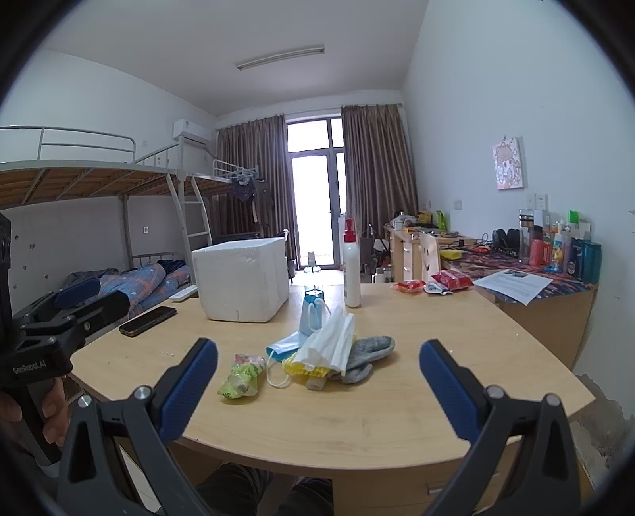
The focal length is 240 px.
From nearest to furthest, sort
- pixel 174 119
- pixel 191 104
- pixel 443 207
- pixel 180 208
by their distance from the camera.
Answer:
pixel 180 208
pixel 443 207
pixel 174 119
pixel 191 104

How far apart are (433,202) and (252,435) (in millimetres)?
3045

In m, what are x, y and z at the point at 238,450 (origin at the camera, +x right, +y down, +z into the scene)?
(-0.080, 0.181, 0.185)

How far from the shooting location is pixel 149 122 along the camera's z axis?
7.239 feet

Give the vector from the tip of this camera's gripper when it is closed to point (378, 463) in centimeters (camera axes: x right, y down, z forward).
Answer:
(5.4, 13.9, 3.7)

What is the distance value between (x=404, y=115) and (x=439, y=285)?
12.698 ft

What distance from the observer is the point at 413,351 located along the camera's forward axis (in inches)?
13.76

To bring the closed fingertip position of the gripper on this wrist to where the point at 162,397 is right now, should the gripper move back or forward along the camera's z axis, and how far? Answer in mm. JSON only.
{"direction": "back", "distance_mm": 66}

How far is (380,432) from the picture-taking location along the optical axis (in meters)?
0.20

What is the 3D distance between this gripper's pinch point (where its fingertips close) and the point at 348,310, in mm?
421

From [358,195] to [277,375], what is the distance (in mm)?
3613

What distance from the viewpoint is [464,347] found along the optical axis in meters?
0.33

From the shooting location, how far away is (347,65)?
2512 millimetres

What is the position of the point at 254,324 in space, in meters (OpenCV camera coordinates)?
(-0.132, 0.114, 0.491)

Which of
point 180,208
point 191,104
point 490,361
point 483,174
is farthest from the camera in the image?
point 191,104

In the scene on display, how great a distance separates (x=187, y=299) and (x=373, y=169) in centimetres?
351.7

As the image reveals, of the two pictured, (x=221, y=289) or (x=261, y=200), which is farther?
(x=261, y=200)

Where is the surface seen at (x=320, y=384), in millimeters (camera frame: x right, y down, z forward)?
(3, 143, 284)

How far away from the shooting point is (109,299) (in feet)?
0.37

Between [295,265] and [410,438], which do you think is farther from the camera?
[295,265]

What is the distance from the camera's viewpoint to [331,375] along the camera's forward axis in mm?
298

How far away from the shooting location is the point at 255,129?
3637 millimetres

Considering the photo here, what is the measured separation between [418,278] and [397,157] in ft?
8.15

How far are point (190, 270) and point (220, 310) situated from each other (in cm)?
169.1

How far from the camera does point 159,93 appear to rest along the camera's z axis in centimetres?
221.4

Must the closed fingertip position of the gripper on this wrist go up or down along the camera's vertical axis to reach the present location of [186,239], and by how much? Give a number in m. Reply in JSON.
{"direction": "up", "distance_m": 0.289}
